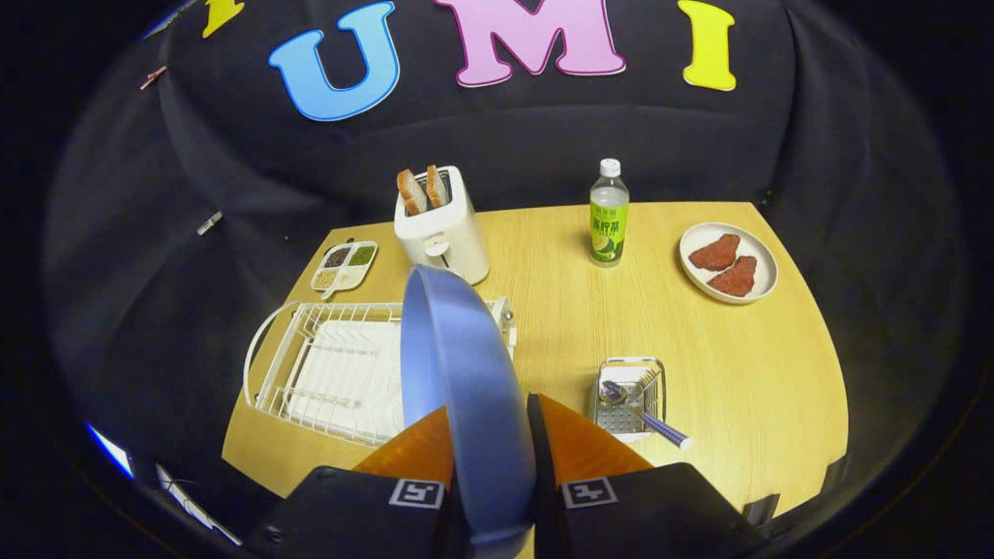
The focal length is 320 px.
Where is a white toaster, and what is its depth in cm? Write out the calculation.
Pixel: (436, 233)
Endpoints: (401, 244), (474, 219)
Apparent span = sqrt((474 - 401)^2 + (244 - 219)^2) = 77 px
Physical span ≈ 11.4 cm
Depth = focal length * physical span / apparent span = 320 * 11.4 / 77 = 47.4 cm
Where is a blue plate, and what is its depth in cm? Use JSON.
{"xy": [458, 373], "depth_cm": 9.6}
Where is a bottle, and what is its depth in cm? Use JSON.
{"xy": [609, 191], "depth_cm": 42.7}
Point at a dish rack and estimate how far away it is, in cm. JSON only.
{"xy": [333, 393], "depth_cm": 41.5}
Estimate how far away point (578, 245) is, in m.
0.578
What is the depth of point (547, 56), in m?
0.466
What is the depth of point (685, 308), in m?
0.435
